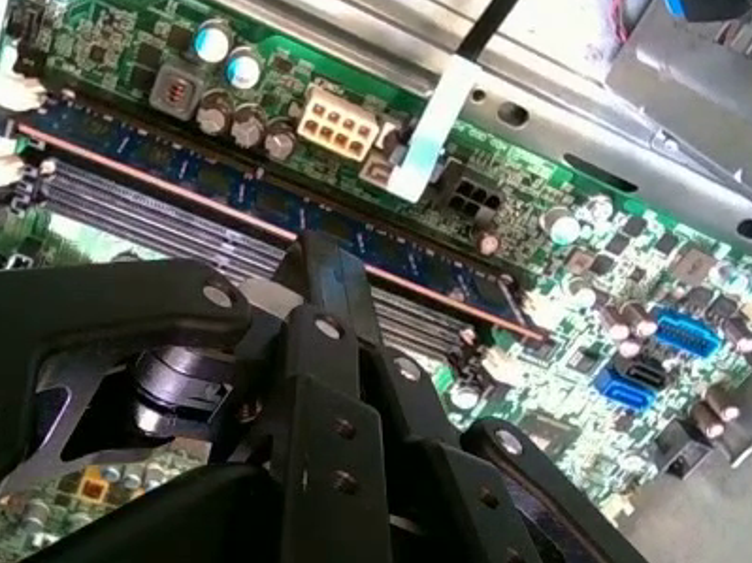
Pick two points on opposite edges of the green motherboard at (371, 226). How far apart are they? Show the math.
Actual size ~ 23.7 cm
Edges: (1, 38), (733, 411)
Size in the image = sqrt((733 - 1)**2 + (411 - 38)**2) = 822 px
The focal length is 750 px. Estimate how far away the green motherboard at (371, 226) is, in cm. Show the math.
Depth = focal length * actual size / size in the image = 750 * 23.7 / 822 = 21.6 cm
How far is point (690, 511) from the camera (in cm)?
24.5
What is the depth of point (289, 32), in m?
0.190
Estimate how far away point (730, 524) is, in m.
0.230
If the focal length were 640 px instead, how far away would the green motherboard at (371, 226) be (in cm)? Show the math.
Depth = focal length * actual size / size in the image = 640 * 23.7 / 822 = 18.5 cm
